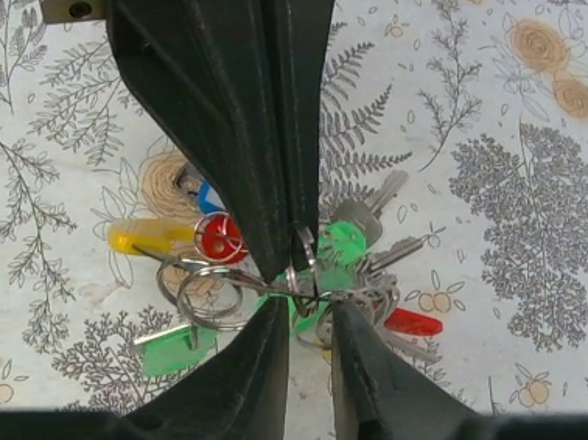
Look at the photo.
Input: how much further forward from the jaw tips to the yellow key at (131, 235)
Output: 93mm.
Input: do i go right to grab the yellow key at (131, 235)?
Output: No.
